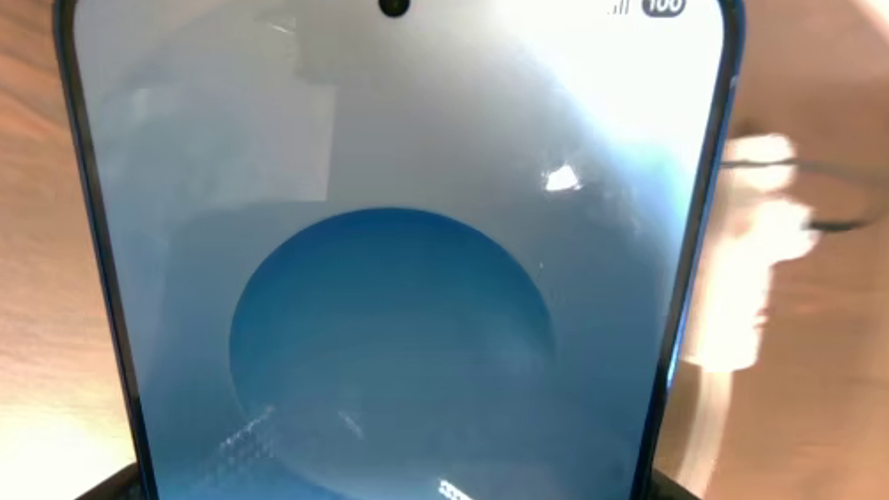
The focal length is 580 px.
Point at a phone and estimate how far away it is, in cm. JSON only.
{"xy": [397, 155], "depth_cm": 6.9}
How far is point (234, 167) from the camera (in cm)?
7.0
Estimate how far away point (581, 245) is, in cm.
7.3
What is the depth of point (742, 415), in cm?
58.3
